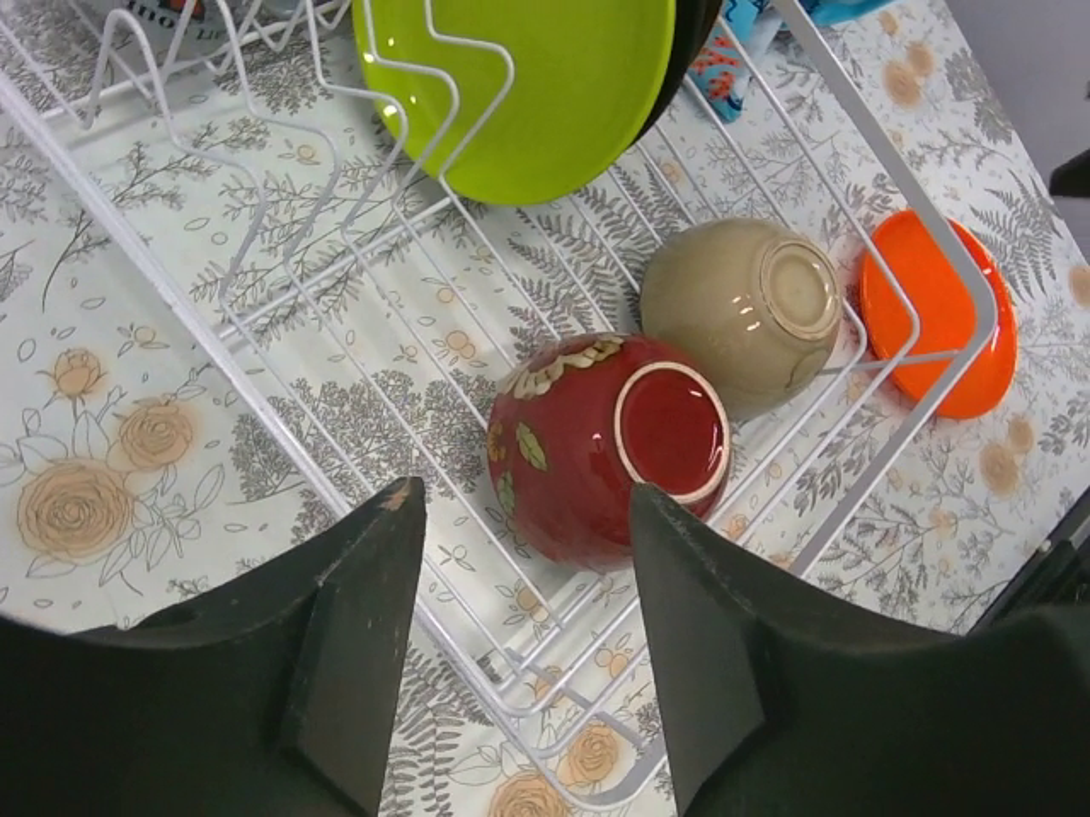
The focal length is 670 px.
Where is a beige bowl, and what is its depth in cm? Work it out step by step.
Pixel: (740, 293)
Endpoints: (676, 235), (814, 373)
Size in pixels = √((814 - 676)² + (373 - 235)²) = 195 px
Physical size ≈ 10.0 cm
Depth = focal length · physical size / size in pixels = 670 · 10.0 / 195 = 34.4 cm
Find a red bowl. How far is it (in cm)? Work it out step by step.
Pixel: (600, 416)
Endpoints: (502, 504), (707, 382)
Size in pixels = √((707 - 502)² + (504 - 382)²) = 239 px
Physical size ≈ 10.3 cm
Depth = focal length · physical size / size in pixels = 670 · 10.3 / 239 = 28.9 cm
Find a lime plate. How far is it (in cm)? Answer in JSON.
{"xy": [591, 58], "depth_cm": 28.5}
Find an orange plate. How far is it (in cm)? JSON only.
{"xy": [906, 245], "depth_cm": 47.2}
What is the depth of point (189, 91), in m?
0.311
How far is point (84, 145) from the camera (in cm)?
28.9
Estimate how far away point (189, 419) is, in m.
0.285
